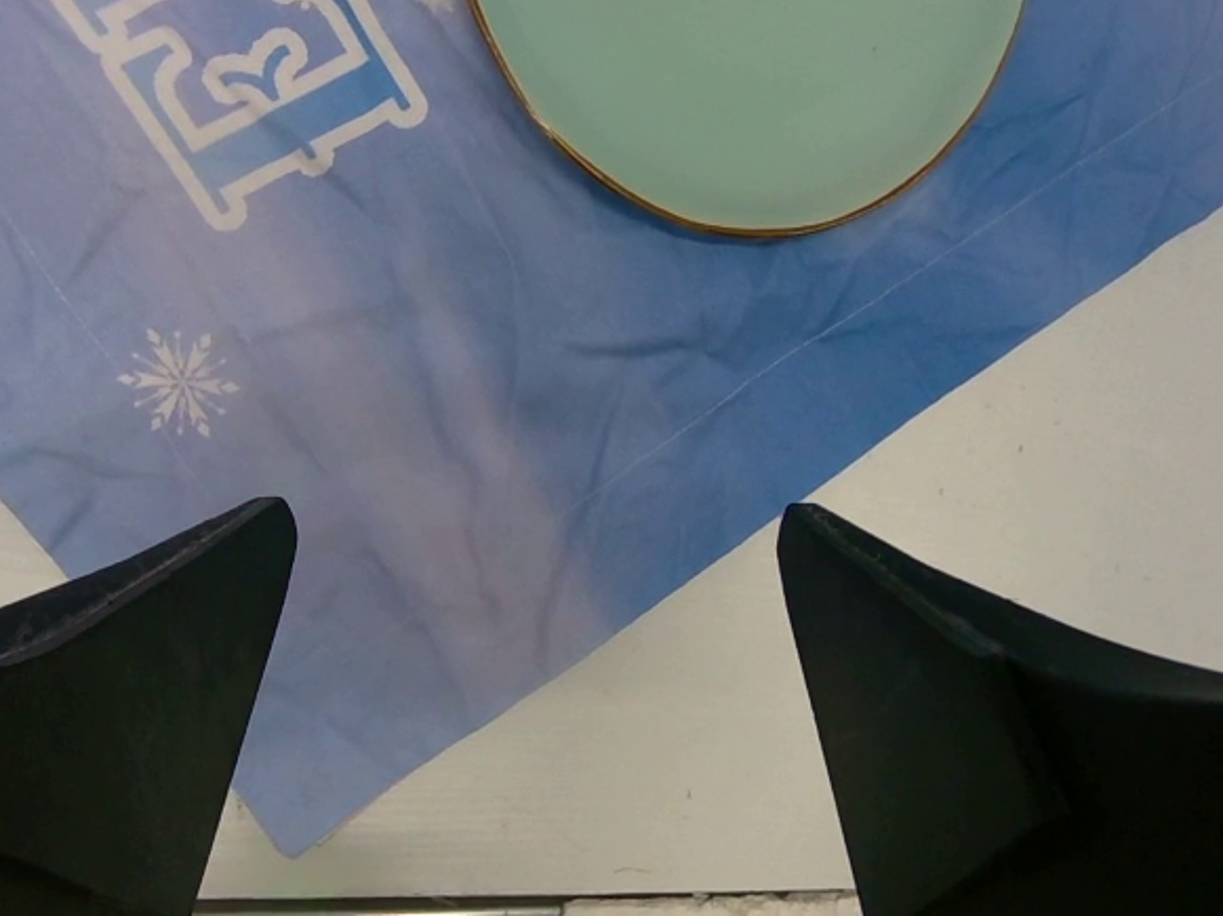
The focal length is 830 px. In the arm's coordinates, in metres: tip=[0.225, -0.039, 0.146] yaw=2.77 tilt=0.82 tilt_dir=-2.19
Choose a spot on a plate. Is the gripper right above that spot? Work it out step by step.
Plate: pixel (758, 68)
Where the gripper would land: (452, 438)
Offset right in the picture ~ 0.104 m
Offset up in the picture ~ 0.125 m
Picture right, in the arm's axes = (cos(yaw), sin(yaw)) = (cos(2.77), sin(2.77)) = (-0.932, 0.363)
Picture up, in the arm's axes = (-sin(yaw), cos(yaw)) = (-0.363, -0.932)
Move = offset right * picture right + offset up * picture up = 0.104 * (-0.932, 0.363) + 0.125 * (-0.363, -0.932) = (-0.142, -0.079) m
Goal = tip + move = (0.225, -0.039) + (-0.142, -0.079) = (0.083, -0.118) m
Length of the move = sqrt((-0.142)**2 + (-0.079)**2) = 0.162 m
Lined up (within 0.02 m)? 0.162 >= 0.02, so no
